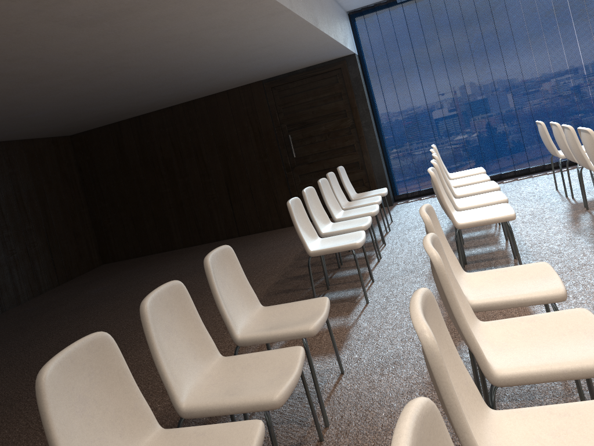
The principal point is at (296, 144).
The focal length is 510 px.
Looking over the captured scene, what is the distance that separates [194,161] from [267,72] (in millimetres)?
2197

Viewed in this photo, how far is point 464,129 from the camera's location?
782 cm

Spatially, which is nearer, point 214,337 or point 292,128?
point 214,337

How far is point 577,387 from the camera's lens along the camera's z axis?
2.15 m

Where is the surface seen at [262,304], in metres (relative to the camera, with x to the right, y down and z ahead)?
(-0.31, 1.45, 4.63)

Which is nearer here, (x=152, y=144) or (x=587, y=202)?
(x=587, y=202)

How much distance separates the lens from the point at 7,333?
594cm

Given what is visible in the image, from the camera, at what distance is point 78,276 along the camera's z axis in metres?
8.76

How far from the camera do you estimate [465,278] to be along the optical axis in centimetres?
262

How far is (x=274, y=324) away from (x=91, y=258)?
748 cm

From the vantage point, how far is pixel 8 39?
130 inches

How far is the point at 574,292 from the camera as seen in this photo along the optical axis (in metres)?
3.24

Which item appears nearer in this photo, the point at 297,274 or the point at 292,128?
the point at 297,274

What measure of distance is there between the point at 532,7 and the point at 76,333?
730 cm

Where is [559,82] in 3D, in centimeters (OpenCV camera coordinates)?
(383, -91, 743)

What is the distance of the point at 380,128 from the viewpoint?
26.7ft

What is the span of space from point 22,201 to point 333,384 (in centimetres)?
687

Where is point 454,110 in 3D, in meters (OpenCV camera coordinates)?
(2.43, -0.53, 7.86)

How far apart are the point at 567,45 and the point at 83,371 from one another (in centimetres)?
762

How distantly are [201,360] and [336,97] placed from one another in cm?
616

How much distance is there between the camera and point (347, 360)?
310 centimetres

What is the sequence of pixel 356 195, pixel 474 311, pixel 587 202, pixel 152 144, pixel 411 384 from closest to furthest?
1. pixel 474 311
2. pixel 411 384
3. pixel 587 202
4. pixel 356 195
5. pixel 152 144

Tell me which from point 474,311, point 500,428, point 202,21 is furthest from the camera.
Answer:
point 202,21
